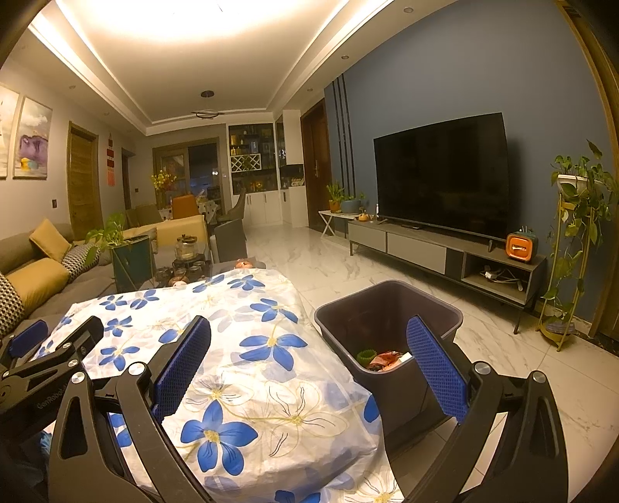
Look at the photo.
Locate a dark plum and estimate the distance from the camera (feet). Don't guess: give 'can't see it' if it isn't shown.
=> can't see it
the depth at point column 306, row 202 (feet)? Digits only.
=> 16
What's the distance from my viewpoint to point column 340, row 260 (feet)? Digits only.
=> 8
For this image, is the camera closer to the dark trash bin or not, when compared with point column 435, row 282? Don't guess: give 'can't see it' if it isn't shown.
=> Yes
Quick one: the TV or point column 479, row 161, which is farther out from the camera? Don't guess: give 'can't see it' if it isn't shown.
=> TV
